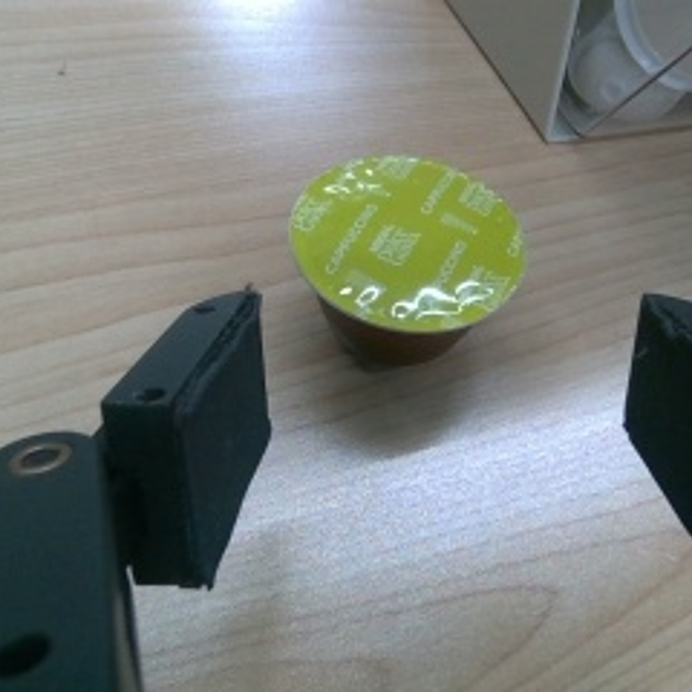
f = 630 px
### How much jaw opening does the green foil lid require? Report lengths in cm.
5.2 centimeters

